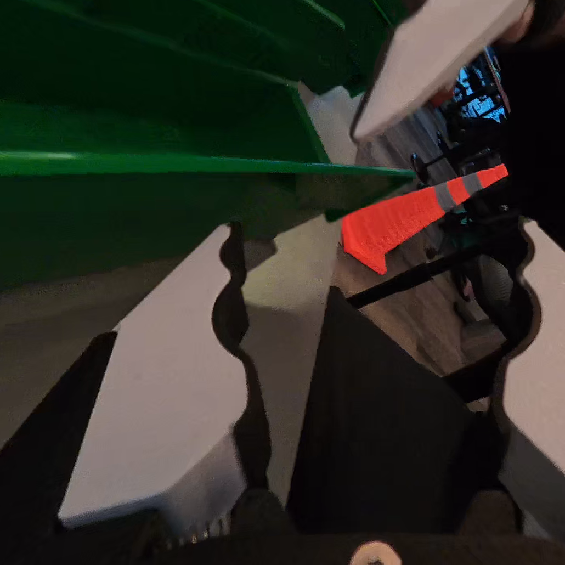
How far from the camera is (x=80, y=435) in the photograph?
0.255ft

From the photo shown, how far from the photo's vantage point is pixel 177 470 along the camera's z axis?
6.9 cm

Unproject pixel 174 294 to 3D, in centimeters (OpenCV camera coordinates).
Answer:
(-2.2, 0.2, 10.6)

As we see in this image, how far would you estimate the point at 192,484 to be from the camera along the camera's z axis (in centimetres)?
6.8

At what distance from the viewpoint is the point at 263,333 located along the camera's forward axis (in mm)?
259

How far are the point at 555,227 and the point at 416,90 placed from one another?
0.768ft

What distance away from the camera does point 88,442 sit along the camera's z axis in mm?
76

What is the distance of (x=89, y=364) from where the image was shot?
0.09m

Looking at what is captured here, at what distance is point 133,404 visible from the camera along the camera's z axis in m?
0.08

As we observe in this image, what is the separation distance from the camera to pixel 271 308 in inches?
10.75

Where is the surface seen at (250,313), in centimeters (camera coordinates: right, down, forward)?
(-1.4, 1.7, 25.9)

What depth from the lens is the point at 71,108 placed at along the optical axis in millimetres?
206

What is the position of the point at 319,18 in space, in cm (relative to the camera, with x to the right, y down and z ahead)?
(2.1, -13.4, 21.9)
